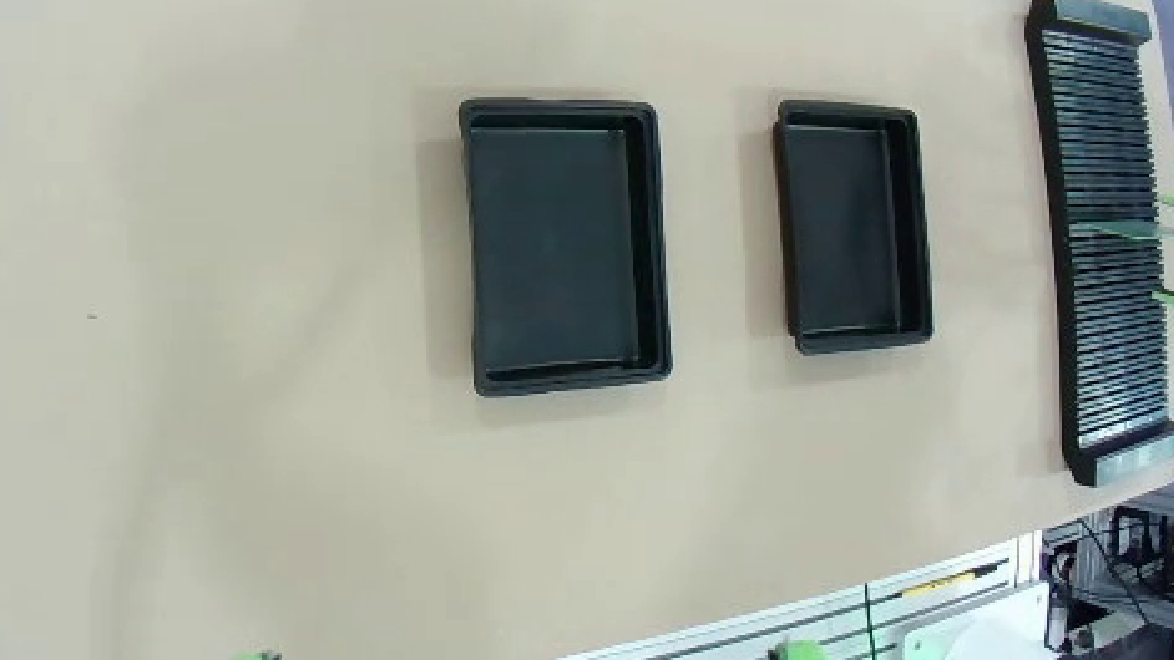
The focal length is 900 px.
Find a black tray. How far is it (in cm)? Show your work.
Pixel: (562, 175)
Edge pixels: (557, 103), (573, 386)
Size in pixels = √((573 − 557)² + (386 − 103)²) = 283 px
True size ≈ 18.9 cm
Distance = focal length × true size ÷ size in pixels = 900 × 18.9 ÷ 283 = 60.1 cm
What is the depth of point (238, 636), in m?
0.561
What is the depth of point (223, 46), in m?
0.523
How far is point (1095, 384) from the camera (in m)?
0.766
